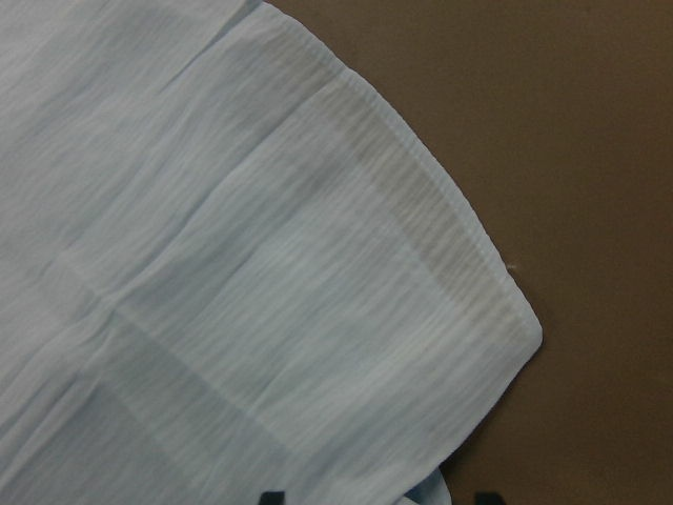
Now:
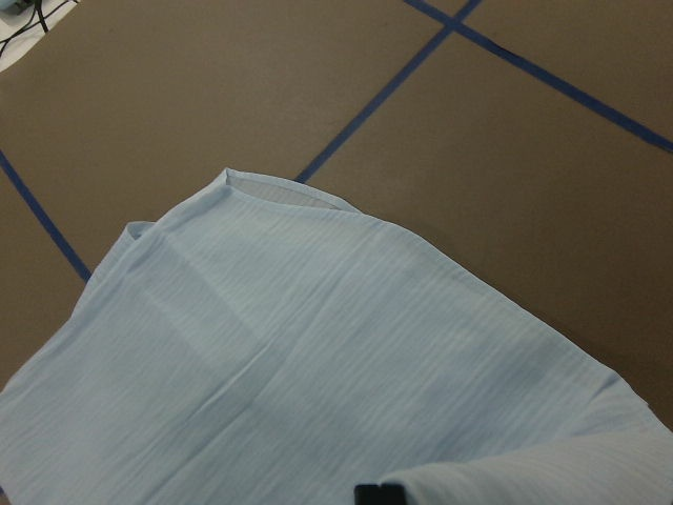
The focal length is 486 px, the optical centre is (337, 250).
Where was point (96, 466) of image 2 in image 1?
out of view
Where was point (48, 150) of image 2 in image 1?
out of view
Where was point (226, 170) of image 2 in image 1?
out of view
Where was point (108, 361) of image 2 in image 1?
out of view
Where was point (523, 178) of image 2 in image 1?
out of view
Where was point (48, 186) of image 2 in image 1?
out of view
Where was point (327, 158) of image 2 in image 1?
out of view
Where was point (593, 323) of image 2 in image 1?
[501, 183]
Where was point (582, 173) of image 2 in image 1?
out of view
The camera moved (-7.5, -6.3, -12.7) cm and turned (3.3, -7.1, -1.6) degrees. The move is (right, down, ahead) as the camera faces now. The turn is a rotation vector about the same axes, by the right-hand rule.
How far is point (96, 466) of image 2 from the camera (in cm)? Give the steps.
In image 1: out of view, so can't triangulate
Estimated depth: about 37.9 cm
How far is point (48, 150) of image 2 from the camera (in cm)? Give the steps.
In image 1: out of view, so can't triangulate
Estimated depth: about 51.4 cm
